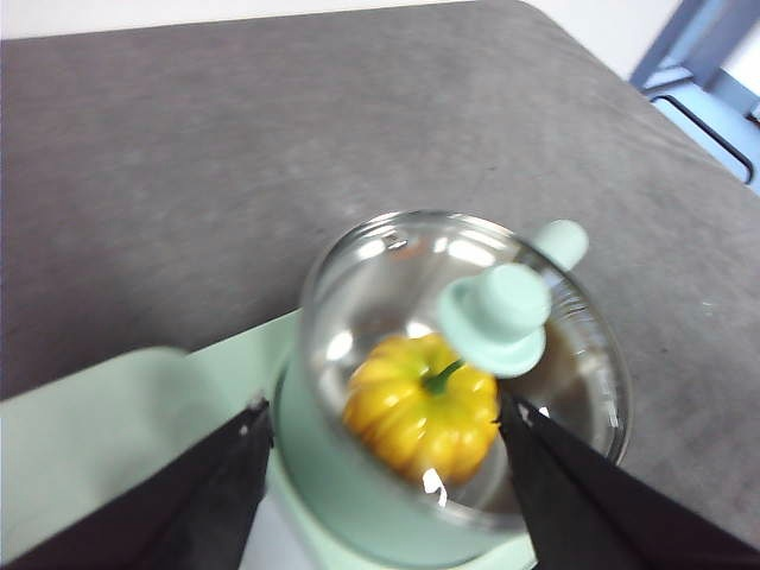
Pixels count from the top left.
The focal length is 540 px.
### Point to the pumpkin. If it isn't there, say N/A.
(418, 411)

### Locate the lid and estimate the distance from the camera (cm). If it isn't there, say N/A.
(368, 273), 26.4 cm

